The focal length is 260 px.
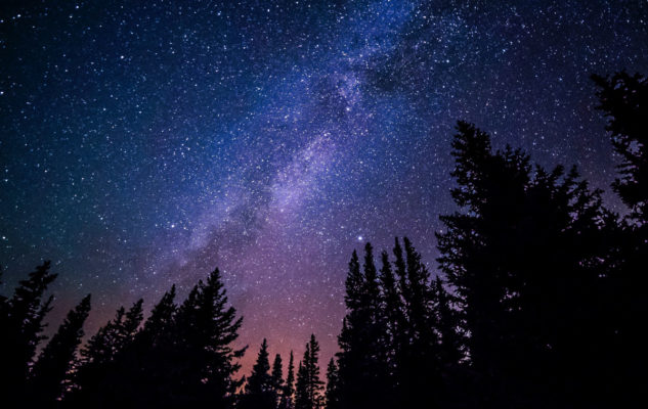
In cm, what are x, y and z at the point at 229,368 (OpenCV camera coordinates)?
(-565, 985, 1558)

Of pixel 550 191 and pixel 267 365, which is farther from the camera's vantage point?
pixel 267 365

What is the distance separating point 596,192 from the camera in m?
7.36

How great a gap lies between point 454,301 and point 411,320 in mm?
16609

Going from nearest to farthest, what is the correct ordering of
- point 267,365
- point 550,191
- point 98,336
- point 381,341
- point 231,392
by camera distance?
1. point 550,191
2. point 231,392
3. point 381,341
4. point 98,336
5. point 267,365

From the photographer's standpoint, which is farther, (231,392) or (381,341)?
(381,341)

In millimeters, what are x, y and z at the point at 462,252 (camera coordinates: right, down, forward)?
(4421, 1523, 8312)

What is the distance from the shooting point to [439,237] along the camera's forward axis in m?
8.67

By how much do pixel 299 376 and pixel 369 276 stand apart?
39805 mm

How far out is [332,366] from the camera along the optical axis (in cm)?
5031

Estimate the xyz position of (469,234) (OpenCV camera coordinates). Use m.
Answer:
(4.82, 1.00, 8.62)

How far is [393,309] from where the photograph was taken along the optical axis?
76.3 feet

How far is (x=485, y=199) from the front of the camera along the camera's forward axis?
8.91 m

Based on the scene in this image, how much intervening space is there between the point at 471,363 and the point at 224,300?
1482 centimetres

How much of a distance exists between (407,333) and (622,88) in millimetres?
18268

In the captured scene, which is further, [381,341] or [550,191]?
[381,341]

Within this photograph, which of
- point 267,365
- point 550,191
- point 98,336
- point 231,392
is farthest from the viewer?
point 267,365

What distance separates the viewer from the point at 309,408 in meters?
45.7

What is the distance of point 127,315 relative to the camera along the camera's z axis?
98.5 feet

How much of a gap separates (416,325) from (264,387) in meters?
24.6

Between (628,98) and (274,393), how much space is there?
37002 mm

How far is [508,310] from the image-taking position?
7.06m

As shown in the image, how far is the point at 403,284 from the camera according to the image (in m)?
25.9
